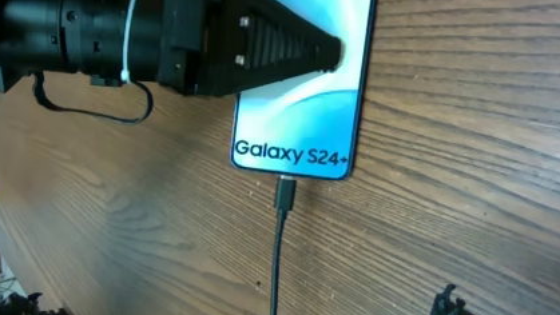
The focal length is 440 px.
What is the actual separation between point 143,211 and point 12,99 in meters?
0.453

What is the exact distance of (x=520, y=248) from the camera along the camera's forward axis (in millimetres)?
218

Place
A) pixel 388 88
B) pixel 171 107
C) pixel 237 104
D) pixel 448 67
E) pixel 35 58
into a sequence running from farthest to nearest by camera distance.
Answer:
pixel 171 107 → pixel 237 104 → pixel 388 88 → pixel 448 67 → pixel 35 58

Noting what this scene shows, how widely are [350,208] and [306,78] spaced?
8.8 cm

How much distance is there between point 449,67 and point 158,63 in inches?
6.09

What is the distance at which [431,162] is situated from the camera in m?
0.246

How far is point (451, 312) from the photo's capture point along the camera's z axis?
88 millimetres

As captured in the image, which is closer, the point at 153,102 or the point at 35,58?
the point at 35,58

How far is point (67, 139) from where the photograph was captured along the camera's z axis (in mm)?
555

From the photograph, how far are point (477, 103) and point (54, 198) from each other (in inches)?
21.78

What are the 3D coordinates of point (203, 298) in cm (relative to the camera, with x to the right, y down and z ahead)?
(-6.6, 12.1, 36.7)

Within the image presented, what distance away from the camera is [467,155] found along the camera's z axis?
9.23 inches

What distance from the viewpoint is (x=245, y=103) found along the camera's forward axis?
30.2 cm

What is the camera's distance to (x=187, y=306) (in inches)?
14.99

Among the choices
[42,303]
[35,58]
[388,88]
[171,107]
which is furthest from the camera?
[42,303]

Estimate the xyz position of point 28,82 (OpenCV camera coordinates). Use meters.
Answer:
(-0.402, -0.121, 0.658)

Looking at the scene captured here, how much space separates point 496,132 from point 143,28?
0.184 metres

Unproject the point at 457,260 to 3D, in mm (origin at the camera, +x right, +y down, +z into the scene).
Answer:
(92, 54, 236)

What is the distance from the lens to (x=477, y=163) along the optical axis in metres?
0.231

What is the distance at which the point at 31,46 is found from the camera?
0.214 meters

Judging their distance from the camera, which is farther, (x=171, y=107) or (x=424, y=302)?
(x=171, y=107)

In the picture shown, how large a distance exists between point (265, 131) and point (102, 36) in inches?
4.85

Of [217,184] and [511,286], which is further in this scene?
[217,184]
